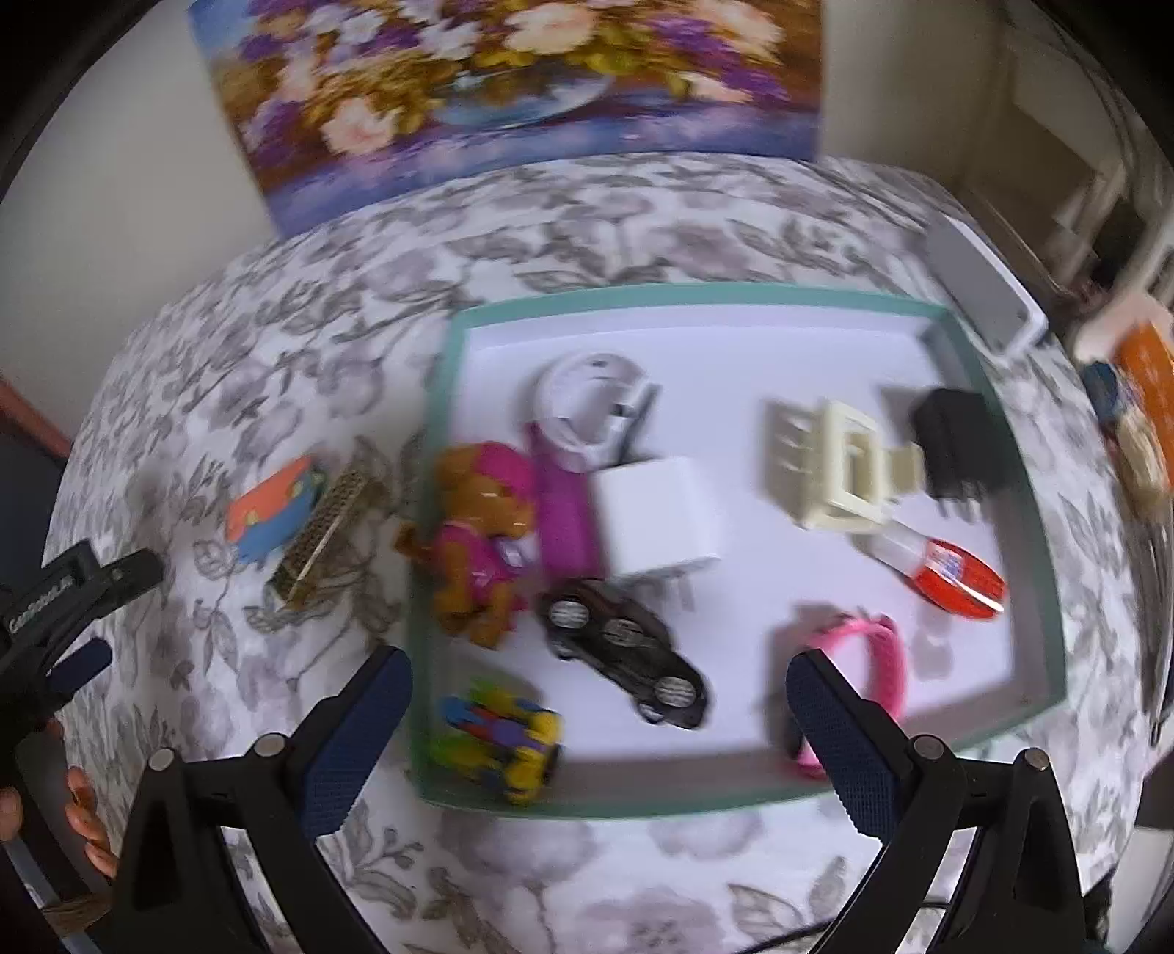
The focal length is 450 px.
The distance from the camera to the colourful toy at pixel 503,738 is 0.136m.
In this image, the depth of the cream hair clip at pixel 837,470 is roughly 0.159m.
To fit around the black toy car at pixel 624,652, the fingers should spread 0.028m.
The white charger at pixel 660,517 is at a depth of 0.165m.
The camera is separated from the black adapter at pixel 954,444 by 0.160m.
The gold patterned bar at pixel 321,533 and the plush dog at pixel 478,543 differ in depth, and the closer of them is the plush dog.
